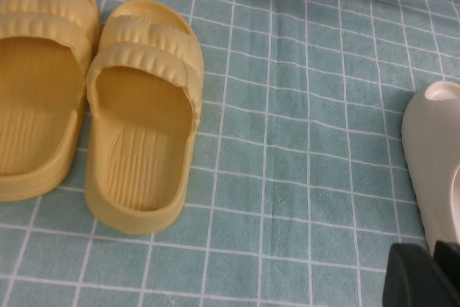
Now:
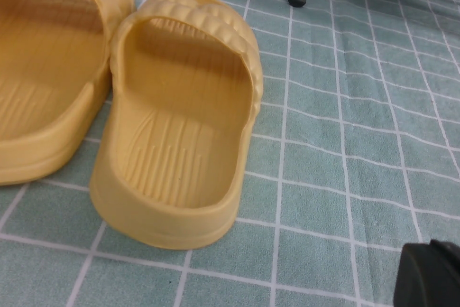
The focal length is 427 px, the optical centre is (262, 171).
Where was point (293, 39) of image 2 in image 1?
[234, 28]
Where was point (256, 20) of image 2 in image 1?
[203, 8]
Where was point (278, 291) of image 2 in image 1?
[210, 252]
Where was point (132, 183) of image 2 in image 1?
[111, 191]
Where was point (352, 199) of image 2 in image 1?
[266, 182]
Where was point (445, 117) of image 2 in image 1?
[351, 100]
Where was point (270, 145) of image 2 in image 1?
[210, 141]
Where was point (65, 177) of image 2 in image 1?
[66, 182]
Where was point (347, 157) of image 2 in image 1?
[267, 146]
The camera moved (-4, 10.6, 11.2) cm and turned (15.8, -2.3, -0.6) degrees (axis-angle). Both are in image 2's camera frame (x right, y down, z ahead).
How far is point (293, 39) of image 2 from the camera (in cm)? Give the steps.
In image 1: (234, 28)
Lens distortion: small
Without the rotation = (234, 28) rotated by (-15.8, 2.3, 0.6) degrees = (253, 151)
Disparity in y = 151 - 39 = 112 px
Pixels from centre = 151 - 171 = -20 px
Depth = (focal length * move down - pixels from centre * move ahead) / disparity = (427 * 10.6 - (-20) * 11.2) / 112 = (4526.2 - (-224)) / 112 = 4750.2 / 112 = 42.4 cm
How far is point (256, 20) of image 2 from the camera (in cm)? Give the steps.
In image 1: (203, 8)
Lens distortion: small
Without the rotation = (203, 8) rotated by (-15.8, 2.3, 0.6) degrees = (225, 133)
Disparity in y = 133 - 20 = 113 px
Pixels from centre = 133 - 171 = -38 px
Depth = (focal length * move down - pixels from centre * move ahead) / disparity = (427 * 10.6 - (-38) * 11.2) / 113 = (4526.2 - (-425.6)) / 113 = 4951.8 / 113 = 43.8 cm
